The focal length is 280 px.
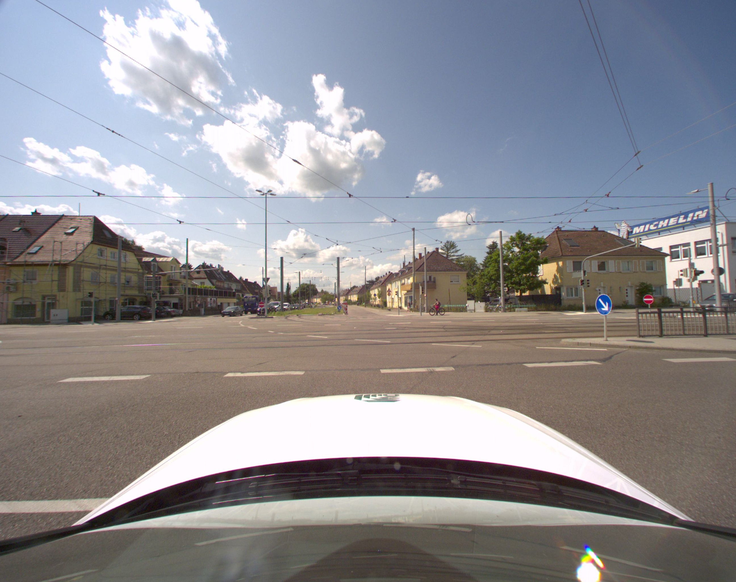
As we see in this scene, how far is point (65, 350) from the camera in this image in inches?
366

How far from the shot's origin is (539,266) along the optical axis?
34.4 meters

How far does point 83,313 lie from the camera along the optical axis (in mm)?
33283

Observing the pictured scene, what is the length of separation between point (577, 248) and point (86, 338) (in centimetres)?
4231

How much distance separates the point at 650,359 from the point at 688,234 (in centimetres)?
4960

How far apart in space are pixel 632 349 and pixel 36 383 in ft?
41.7

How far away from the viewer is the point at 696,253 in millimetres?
36726

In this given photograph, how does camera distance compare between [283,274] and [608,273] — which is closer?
[608,273]

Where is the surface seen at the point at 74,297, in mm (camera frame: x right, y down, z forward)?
(-32188, 886, 29660)

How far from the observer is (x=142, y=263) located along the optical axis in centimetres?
4056

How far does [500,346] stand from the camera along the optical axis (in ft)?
26.1

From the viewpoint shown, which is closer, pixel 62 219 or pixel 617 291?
pixel 617 291

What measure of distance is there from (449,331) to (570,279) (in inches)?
1047

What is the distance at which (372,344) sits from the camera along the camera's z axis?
902 cm

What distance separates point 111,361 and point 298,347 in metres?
4.63

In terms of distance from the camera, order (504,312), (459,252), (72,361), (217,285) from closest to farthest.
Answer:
(72,361), (504,312), (217,285), (459,252)

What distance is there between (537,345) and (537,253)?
25.1 metres

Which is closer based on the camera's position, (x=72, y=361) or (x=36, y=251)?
(x=72, y=361)

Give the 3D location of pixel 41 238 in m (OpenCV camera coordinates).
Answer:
(-38.05, -5.71, 31.61)

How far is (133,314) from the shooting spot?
3115 cm

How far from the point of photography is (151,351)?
28.4ft

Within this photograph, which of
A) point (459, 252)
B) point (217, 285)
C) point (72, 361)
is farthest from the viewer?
point (459, 252)

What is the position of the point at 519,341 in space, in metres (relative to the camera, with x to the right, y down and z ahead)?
(4.75, 1.66, 8.92)
